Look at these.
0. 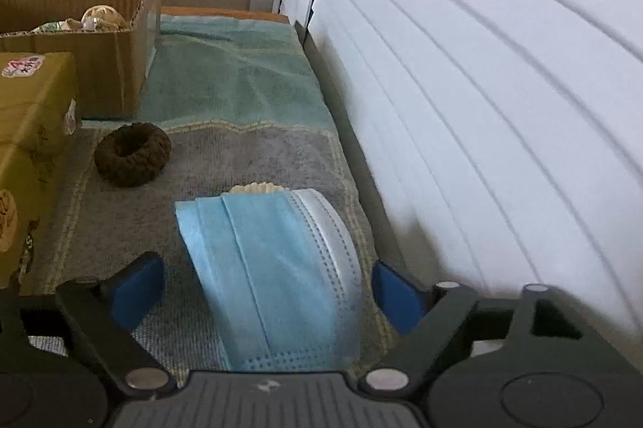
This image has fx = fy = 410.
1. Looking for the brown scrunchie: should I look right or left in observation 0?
left
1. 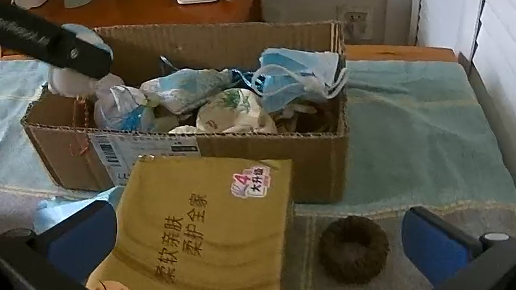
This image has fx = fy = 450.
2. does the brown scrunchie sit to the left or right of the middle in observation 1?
right
